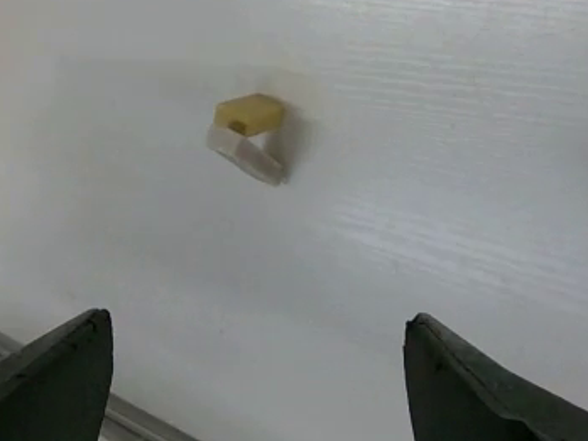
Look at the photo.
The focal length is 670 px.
The surface at (534,283) and the surface at (232,244): which one is nearer to the camera? Reply in plain English.
Answer:
Of the surface at (534,283) and the surface at (232,244), the one in front from the camera's view is the surface at (534,283).
am i right that the surface at (206,389) is further from camera than the surface at (332,352)
(yes/no)
Answer:
yes
what is the distance from camera to the surface at (321,240) minus the distance to the surface at (517,38)
Reply in plain English.
Answer:
The depth of the surface at (321,240) minus the depth of the surface at (517,38) comes out to 9.5 centimetres.
distance from the surface at (534,283) to the surface at (206,389)? Reply in plain English.
Answer:
The surface at (206,389) lies at a distance from the surface at (534,283) of about 26.2 centimetres.
Can you measure the surface at (332,352) to the surface at (87,103)? Reply in plain English.
Answer:
The straight-line distance between the surface at (332,352) and the surface at (87,103) is 23.6 centimetres.
